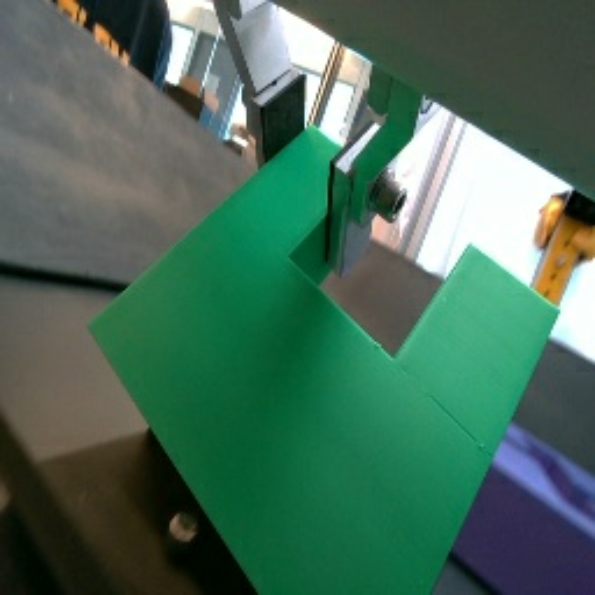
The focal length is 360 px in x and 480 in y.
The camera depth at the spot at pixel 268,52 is thirteen centimetres.
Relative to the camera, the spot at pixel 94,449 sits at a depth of fourteen centimetres.
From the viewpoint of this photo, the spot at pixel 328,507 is nine centimetres away.
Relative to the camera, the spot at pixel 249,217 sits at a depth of thirteen centimetres.
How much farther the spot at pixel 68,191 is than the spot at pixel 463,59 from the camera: twenty-two centimetres.
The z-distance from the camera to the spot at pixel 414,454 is nine centimetres.
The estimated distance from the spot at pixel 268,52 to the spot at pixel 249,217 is four centimetres.
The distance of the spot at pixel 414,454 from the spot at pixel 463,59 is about seven centimetres.
